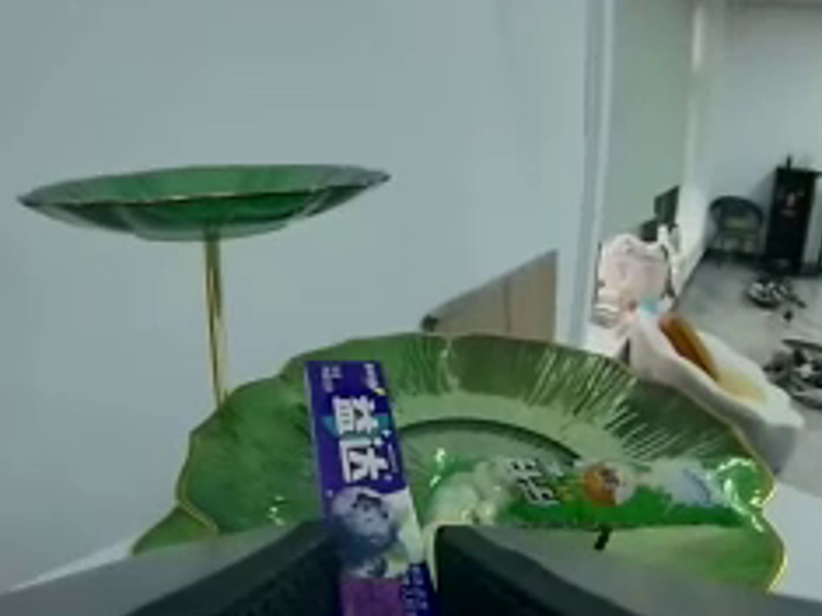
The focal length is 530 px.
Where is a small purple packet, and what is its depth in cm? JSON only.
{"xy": [369, 516], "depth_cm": 11.8}
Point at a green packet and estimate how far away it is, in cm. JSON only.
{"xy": [470, 491], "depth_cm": 16.5}
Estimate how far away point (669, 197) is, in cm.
354.6
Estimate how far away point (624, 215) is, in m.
2.654
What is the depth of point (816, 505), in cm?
35.3
